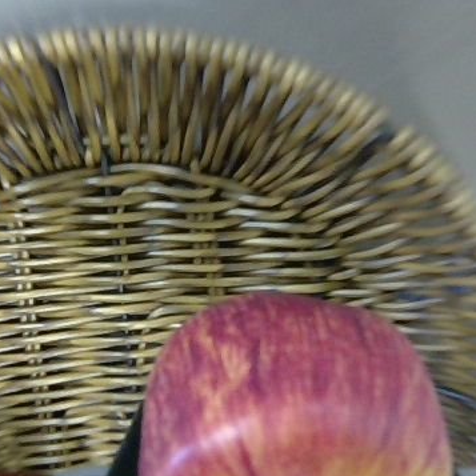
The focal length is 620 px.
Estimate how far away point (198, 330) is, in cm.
12.3
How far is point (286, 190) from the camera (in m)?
0.203
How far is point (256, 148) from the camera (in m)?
0.191
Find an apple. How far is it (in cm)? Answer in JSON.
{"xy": [294, 430], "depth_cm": 10.4}
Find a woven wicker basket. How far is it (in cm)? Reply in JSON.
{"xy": [3, 232], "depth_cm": 20.8}
